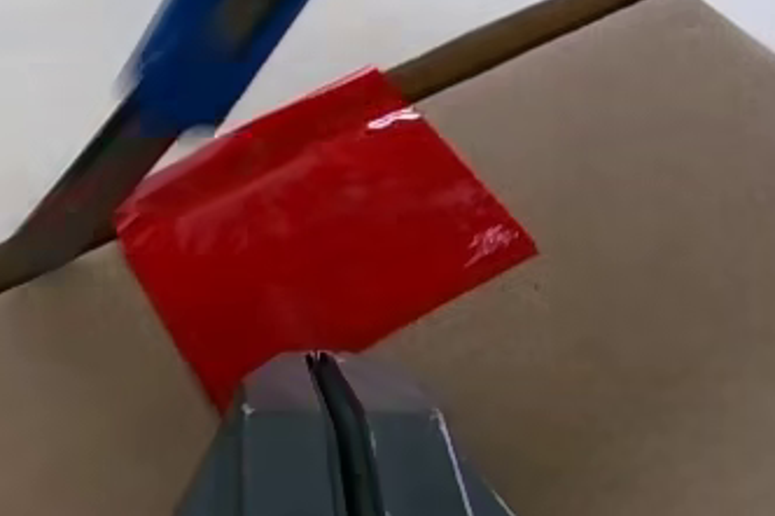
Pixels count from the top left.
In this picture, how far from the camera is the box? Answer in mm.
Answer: ~102mm.
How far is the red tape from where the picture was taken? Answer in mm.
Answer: ~117mm.
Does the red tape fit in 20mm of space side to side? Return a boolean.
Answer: False
